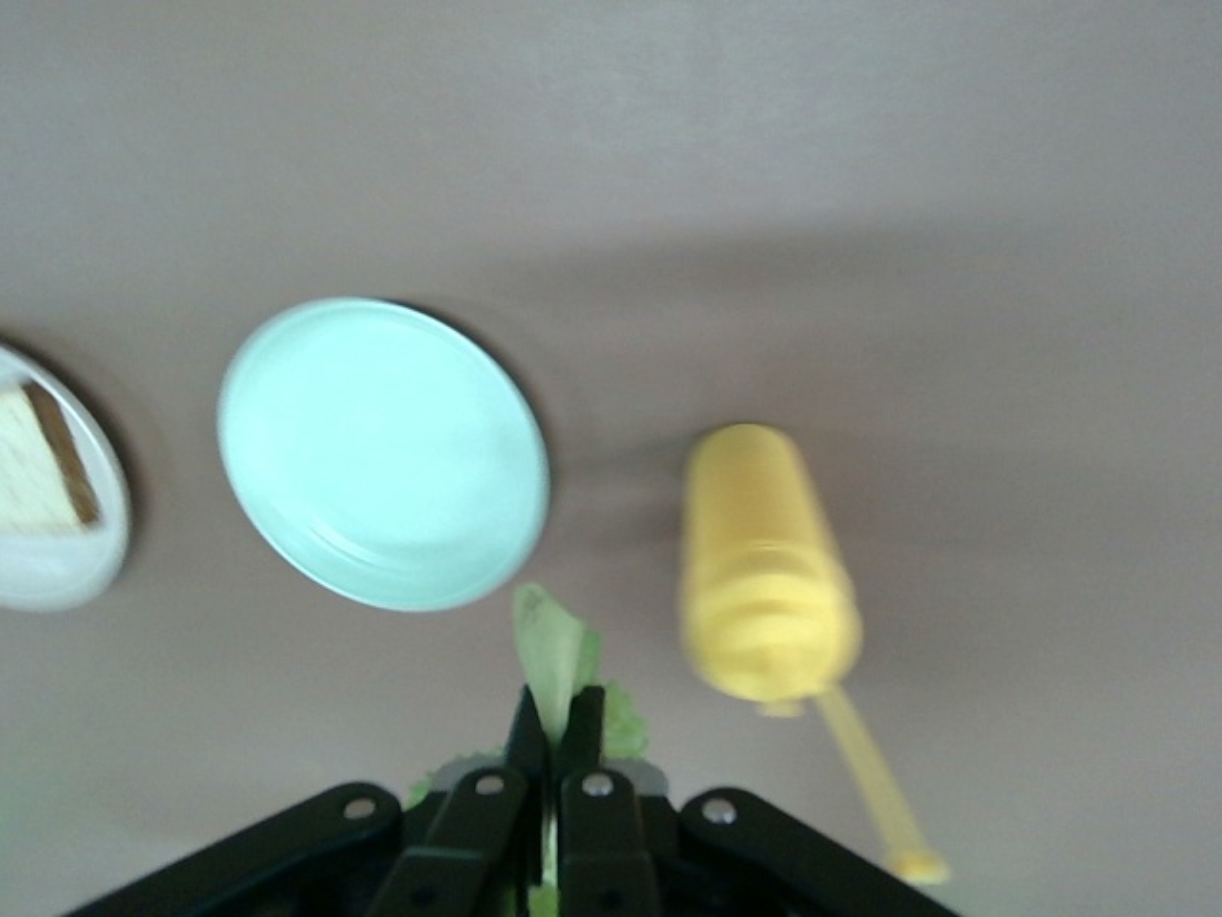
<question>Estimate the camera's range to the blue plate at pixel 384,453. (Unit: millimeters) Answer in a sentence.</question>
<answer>Looking through the camera, the blue plate at pixel 384,453 is about 458 millimeters away.</answer>
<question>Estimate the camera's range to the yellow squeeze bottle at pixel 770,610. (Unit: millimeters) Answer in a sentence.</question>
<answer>Looking through the camera, the yellow squeeze bottle at pixel 770,610 is about 271 millimeters away.</answer>
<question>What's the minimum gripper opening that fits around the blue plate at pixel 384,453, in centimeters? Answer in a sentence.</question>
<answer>The real-world width of the blue plate at pixel 384,453 is close to 20.5 centimeters.</answer>
